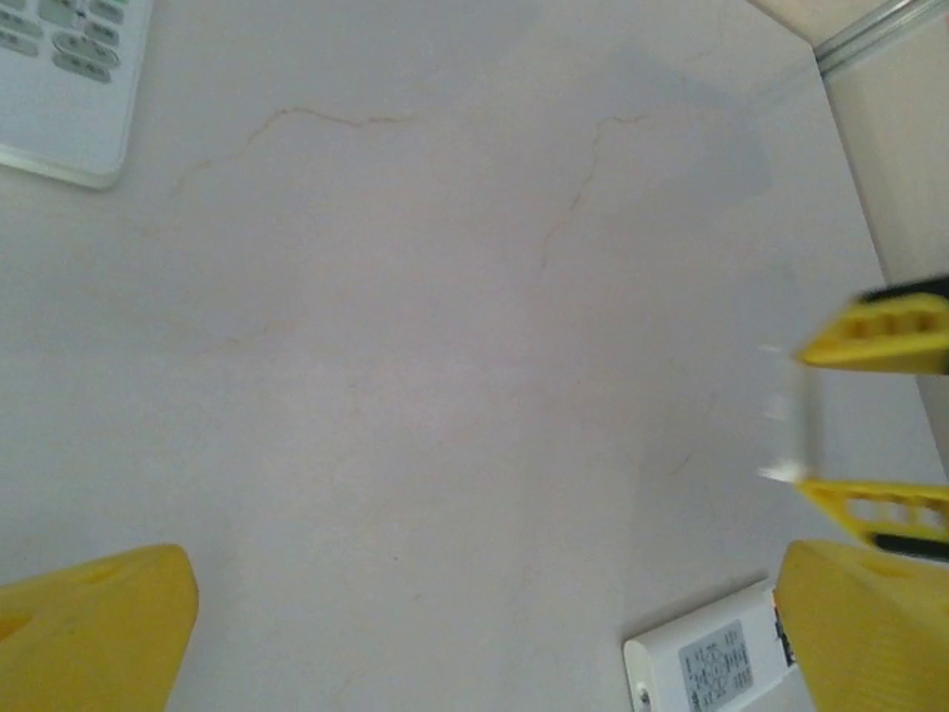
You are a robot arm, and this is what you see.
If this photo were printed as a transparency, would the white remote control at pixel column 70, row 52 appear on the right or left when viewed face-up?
Left.

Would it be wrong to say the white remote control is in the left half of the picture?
No.

